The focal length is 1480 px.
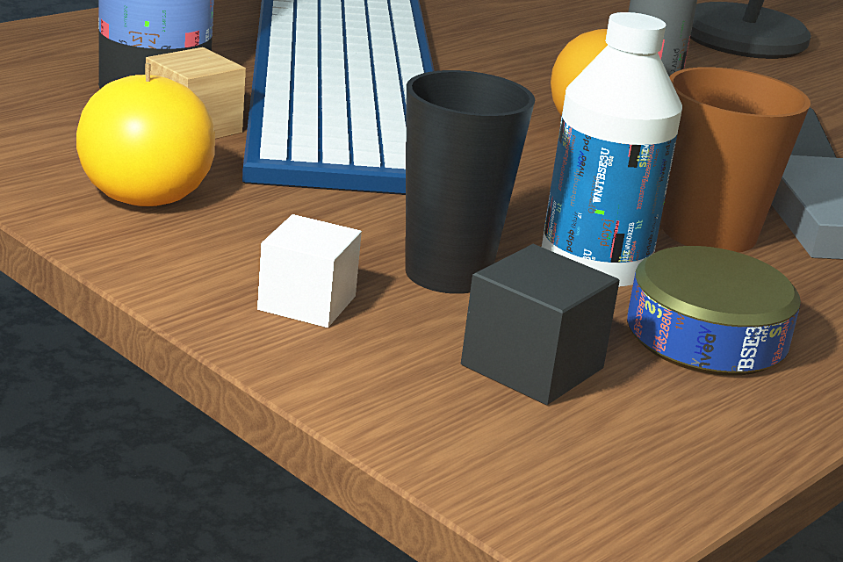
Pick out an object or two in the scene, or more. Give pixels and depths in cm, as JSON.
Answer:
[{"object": "bottle", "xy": [615, 152], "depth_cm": 78.5}, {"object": "can", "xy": [713, 310], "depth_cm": 73.0}]

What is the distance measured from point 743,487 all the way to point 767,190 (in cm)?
25.7

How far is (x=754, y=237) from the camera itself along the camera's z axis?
0.882 meters

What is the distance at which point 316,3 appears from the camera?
3.889ft

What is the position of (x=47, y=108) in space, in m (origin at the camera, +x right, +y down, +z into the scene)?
(-0.244, -0.113, 0.970)

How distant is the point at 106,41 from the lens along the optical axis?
98.7 centimetres

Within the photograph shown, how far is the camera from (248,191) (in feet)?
2.902

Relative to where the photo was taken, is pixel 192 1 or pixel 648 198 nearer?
pixel 648 198

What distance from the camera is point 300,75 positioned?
40.49 inches

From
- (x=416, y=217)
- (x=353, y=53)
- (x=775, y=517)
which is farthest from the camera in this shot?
(x=353, y=53)

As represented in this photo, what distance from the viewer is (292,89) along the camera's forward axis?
39.78 inches

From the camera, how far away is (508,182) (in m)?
0.772

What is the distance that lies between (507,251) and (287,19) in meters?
0.375

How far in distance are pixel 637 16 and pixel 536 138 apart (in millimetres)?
229

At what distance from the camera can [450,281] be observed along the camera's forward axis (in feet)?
2.590

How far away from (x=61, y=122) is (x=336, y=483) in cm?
40.1

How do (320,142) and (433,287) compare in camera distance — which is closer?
(433,287)

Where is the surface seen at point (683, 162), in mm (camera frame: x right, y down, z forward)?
(152, -69, 858)
